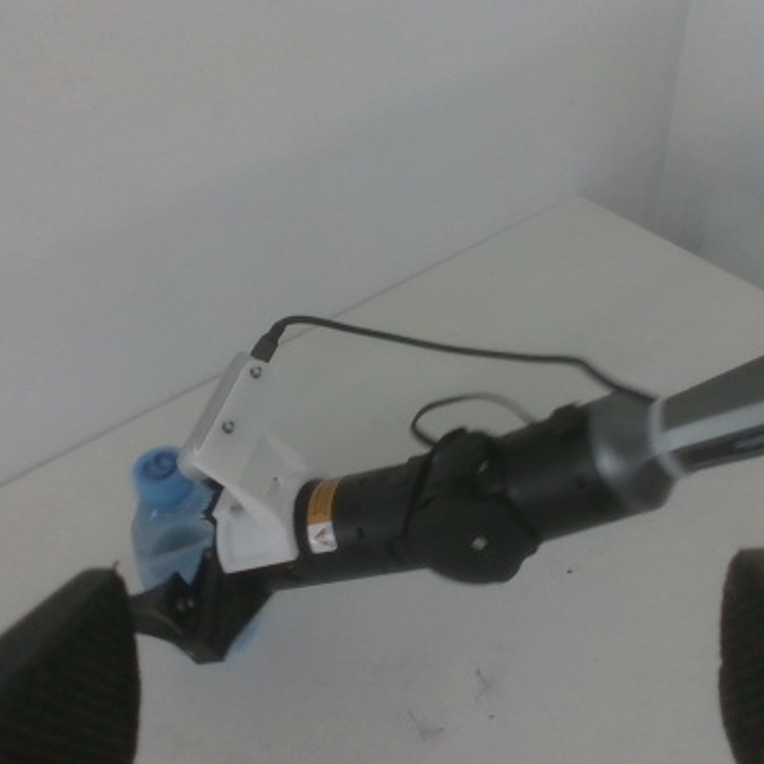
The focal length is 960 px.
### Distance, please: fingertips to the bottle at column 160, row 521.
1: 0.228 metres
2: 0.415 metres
2

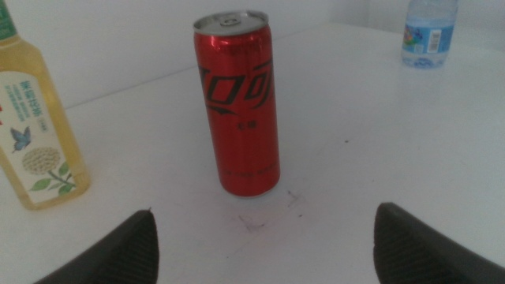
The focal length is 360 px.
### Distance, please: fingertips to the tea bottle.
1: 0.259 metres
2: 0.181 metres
1

